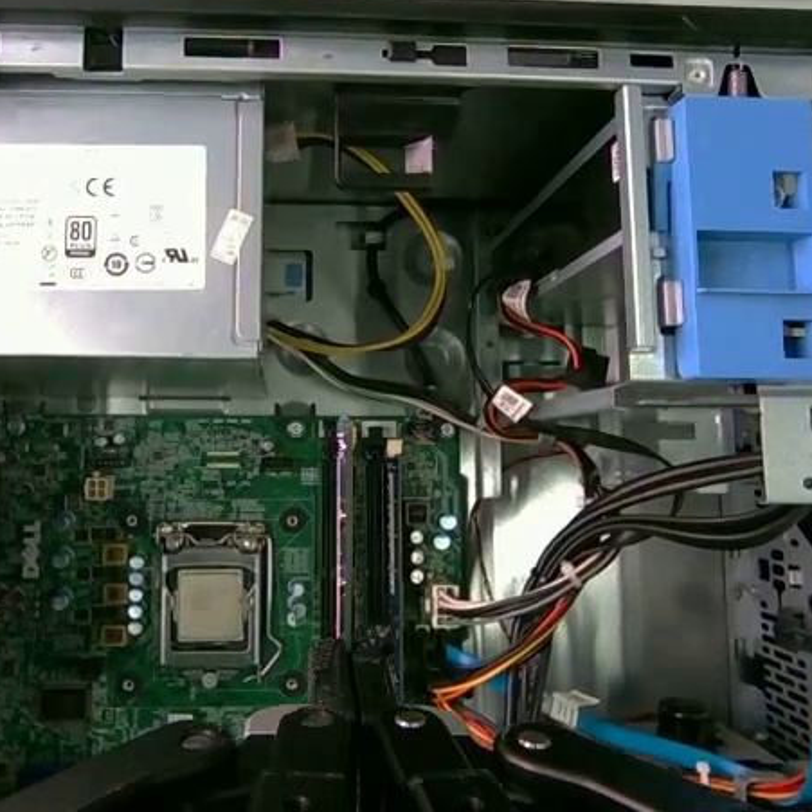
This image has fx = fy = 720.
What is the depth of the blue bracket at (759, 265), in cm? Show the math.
Real size ≈ 8.0 cm
Edges: (749, 99), (766, 380)
Size in pixels = √((766 - 749)² + (380 - 99)²) = 282 px
Distance from the camera = focal length · real size / size in pixels = 720 · 8.0 / 282 = 20.4 cm
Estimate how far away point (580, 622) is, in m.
0.353
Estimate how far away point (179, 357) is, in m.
0.200
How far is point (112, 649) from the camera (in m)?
0.327
